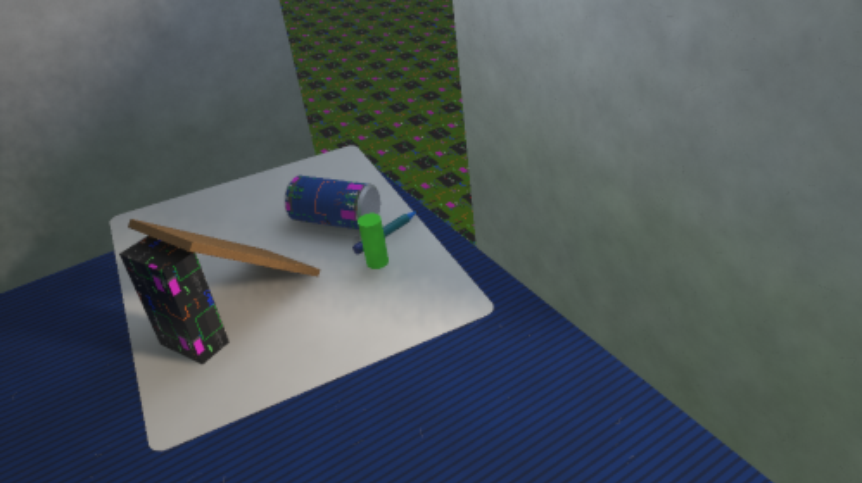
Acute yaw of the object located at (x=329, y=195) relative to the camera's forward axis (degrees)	63
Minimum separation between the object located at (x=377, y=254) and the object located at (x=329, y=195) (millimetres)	46
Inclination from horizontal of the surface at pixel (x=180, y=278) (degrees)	90
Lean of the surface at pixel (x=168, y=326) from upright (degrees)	0
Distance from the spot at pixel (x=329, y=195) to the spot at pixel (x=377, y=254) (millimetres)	124
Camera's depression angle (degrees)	36
